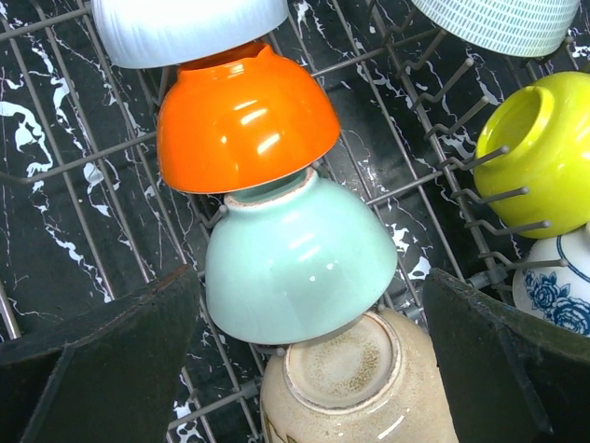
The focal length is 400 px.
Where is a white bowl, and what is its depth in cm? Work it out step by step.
Position in the image: (159, 33)
Opposite edges: (100, 34), (266, 34)
Span in pixels = 266 - 100 = 166 px
Physical span ≈ 8.6 cm
Depth = focal length * physical span / span in pixels = 400 * 8.6 / 166 = 20.7 cm
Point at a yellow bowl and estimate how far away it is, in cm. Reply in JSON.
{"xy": [574, 125], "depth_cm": 21.6}
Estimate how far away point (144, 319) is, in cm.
10.2
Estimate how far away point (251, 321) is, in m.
0.202
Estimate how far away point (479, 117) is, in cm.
36.3
